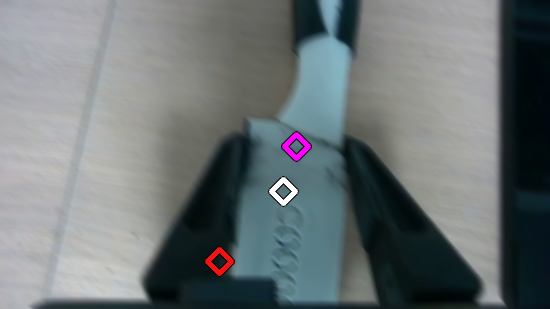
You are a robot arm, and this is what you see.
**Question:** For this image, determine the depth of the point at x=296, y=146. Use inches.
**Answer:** 4.6 inches.

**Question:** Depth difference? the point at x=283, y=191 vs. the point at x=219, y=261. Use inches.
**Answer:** 1.7 inches.

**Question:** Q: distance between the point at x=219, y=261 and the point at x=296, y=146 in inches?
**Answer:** 2.4 inches.

